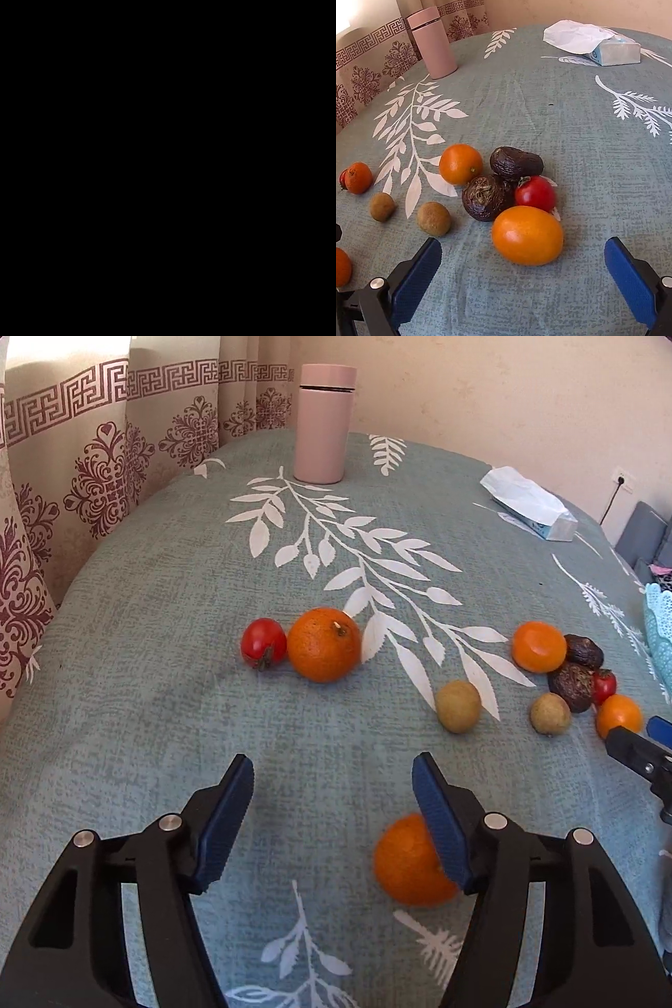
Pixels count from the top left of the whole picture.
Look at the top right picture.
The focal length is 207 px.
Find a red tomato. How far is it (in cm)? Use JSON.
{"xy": [535, 193], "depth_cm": 13.7}
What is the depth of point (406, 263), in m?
0.079
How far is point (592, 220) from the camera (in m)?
0.139
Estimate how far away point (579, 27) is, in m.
0.271
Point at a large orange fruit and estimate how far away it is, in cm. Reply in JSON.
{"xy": [528, 235], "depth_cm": 11.1}
